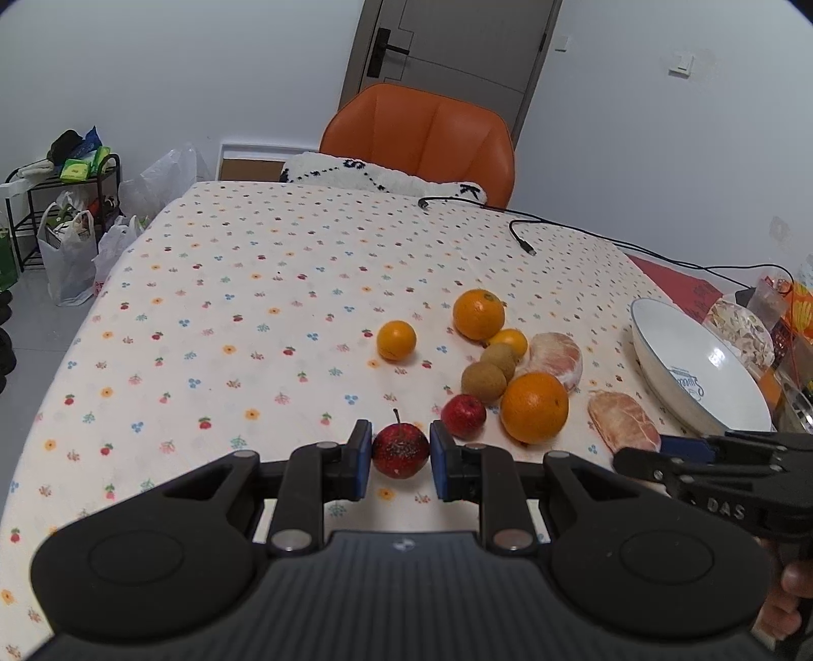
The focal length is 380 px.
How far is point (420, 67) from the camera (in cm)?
134.4
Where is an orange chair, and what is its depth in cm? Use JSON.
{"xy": [422, 138], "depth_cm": 87.0}
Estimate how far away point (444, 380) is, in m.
0.239
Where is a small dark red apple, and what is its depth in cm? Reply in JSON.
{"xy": [399, 450], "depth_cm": 14.1}
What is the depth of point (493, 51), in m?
1.338
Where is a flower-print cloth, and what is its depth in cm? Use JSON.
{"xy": [229, 305], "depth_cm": 24.4}
